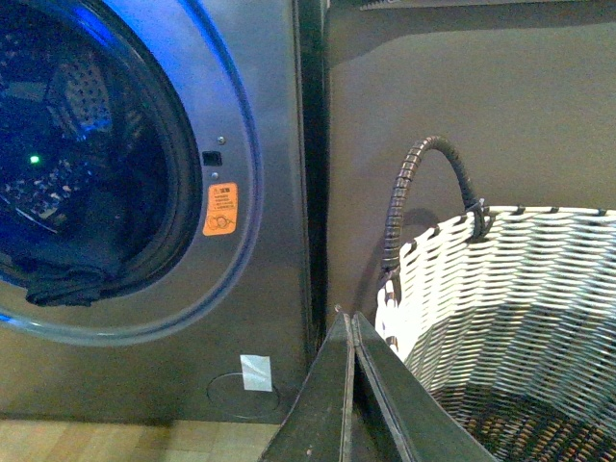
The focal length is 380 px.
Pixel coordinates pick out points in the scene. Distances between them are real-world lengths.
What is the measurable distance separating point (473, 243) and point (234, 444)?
0.501 m

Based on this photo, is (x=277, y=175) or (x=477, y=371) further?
(x=477, y=371)

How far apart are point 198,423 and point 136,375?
0.149 meters

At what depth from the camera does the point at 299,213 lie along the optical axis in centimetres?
40.8

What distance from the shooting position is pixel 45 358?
1.863ft

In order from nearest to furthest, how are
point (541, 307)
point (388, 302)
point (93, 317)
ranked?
point (388, 302), point (541, 307), point (93, 317)

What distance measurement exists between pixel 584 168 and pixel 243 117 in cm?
34.0

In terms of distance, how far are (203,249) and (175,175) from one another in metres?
0.092

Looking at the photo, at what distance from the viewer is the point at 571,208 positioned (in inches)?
14.73

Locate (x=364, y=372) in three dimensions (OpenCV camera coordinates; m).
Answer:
(0.012, 0.028, 0.080)

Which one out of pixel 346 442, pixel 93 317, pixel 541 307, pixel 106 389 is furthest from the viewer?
pixel 106 389

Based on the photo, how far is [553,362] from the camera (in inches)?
18.62

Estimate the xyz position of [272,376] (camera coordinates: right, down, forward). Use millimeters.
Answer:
(-51, 203, 551)

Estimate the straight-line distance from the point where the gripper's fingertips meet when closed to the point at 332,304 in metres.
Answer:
0.395

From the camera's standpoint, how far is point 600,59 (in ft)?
1.087

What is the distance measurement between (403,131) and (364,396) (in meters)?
0.333

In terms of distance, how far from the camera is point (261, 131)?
363 millimetres

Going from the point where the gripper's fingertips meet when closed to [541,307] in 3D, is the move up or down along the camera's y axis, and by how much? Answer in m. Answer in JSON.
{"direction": "down", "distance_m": 0.060}

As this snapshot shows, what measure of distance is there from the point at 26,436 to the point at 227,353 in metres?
0.424

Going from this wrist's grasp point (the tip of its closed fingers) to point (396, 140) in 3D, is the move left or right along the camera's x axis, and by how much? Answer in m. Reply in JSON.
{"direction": "right", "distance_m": 0.079}

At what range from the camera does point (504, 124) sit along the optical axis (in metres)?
0.364

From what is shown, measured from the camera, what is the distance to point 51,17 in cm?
34.5

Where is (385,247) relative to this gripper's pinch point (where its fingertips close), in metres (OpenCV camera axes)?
(0.045, -0.014, 0.165)

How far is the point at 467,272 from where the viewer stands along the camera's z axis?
1.274ft

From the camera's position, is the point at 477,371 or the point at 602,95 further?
the point at 477,371

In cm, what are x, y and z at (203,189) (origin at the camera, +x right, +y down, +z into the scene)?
(-11.2, -5.0, 40.8)

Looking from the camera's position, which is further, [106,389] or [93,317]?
[106,389]
